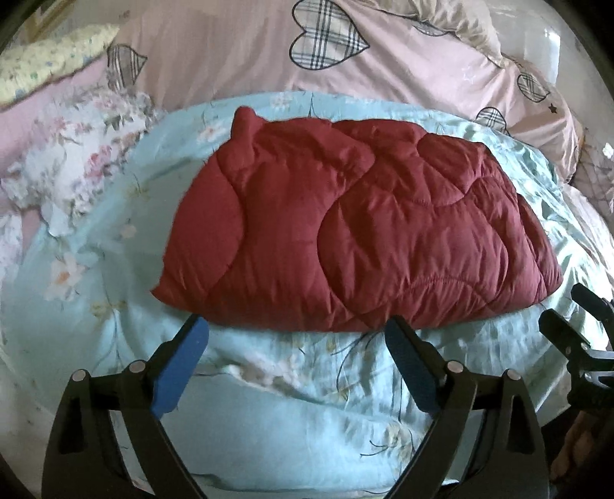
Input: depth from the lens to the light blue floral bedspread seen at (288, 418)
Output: Its depth is about 16.6 cm.
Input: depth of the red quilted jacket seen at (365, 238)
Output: Its depth is about 18.4 cm.
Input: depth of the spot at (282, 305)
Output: Its depth is about 17.8 cm.
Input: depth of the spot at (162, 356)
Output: Its depth is about 7.3 cm.
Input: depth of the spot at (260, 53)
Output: Its depth is about 41.0 cm.
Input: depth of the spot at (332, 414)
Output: Its depth is about 17.7 cm.
